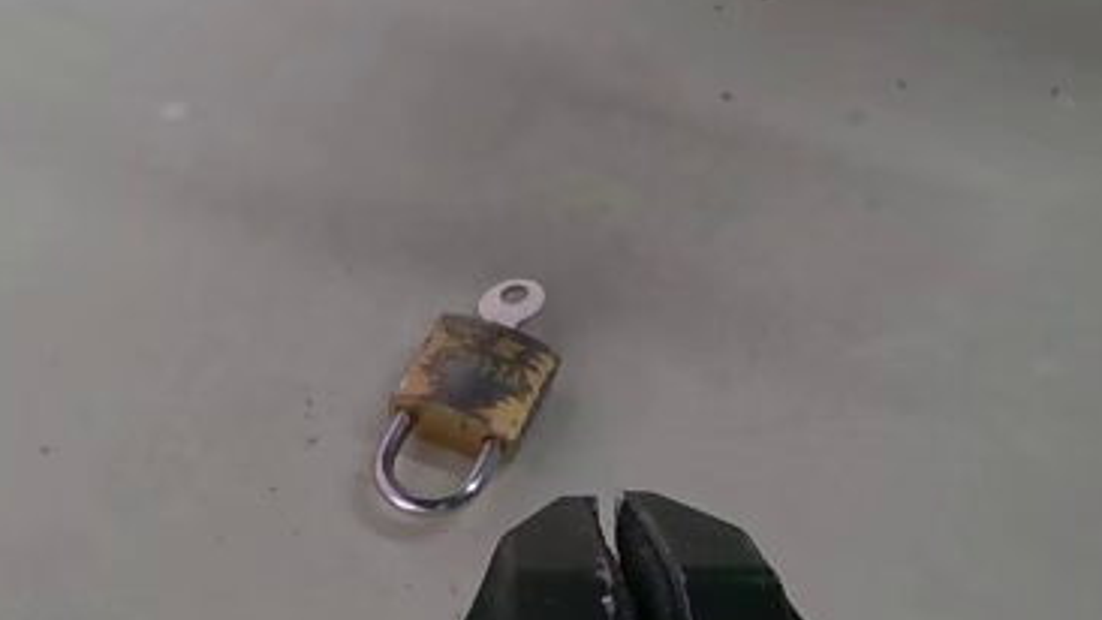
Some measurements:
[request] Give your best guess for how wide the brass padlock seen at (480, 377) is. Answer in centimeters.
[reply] roughly 2.3 cm
